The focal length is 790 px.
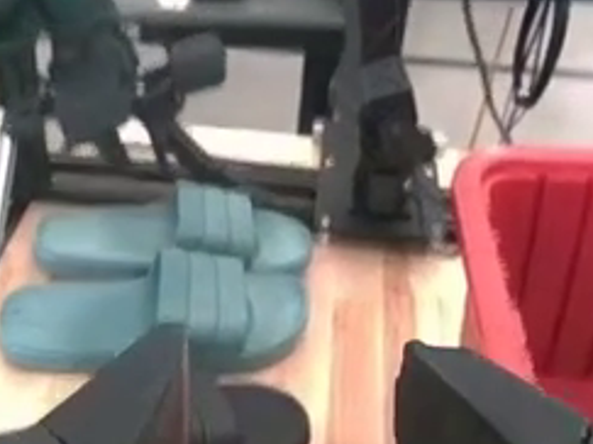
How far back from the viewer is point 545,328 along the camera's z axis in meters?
0.625

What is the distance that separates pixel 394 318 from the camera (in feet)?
2.338

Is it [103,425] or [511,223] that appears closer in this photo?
[103,425]

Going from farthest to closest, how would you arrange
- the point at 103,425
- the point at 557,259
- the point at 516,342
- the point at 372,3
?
1. the point at 372,3
2. the point at 557,259
3. the point at 516,342
4. the point at 103,425

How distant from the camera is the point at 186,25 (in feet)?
3.514

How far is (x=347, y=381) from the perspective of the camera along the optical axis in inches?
25.55

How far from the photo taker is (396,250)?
791mm

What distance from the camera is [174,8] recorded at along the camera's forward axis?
3.509 feet

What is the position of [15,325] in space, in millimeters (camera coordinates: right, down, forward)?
(-228, 84, 622)

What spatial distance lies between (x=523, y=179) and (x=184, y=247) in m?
0.289

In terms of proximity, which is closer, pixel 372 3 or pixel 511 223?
pixel 511 223

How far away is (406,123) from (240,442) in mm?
342

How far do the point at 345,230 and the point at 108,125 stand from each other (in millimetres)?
277

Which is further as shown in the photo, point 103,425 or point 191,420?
point 191,420

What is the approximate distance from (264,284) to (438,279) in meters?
0.178

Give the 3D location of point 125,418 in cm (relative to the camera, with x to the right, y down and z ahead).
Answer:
(-1.6, 1.9, 7.4)

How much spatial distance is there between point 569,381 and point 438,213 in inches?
8.53

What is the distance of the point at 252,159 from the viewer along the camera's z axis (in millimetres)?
888

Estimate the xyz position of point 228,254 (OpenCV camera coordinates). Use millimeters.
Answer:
(-62, 29, 701)

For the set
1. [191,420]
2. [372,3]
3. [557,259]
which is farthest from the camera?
[372,3]

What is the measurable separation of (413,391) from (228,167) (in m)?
0.710

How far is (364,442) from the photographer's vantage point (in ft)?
1.971

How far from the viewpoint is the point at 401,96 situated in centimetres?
71.5
